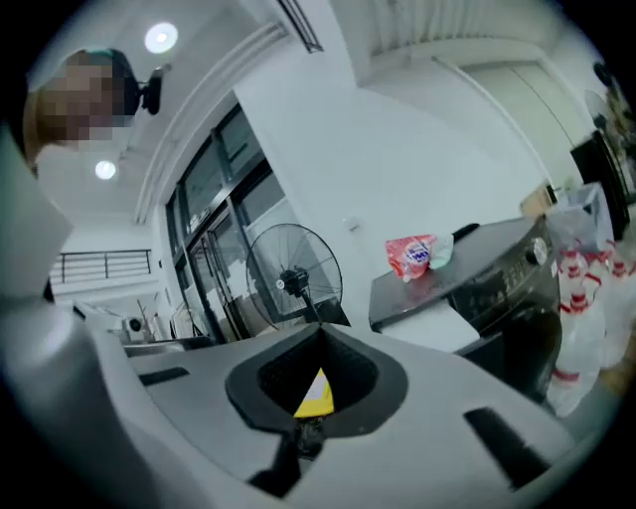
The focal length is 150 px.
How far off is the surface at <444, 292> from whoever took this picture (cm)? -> It's roughly 27.4 centimeters from the lens.
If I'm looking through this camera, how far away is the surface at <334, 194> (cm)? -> It's roughly 118.4 centimeters from the lens.
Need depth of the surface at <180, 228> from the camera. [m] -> 2.451 meters.
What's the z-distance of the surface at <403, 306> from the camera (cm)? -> I'd say 33.2 centimeters.
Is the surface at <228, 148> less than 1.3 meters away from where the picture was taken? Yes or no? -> No.
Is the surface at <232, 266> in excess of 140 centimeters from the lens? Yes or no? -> Yes.
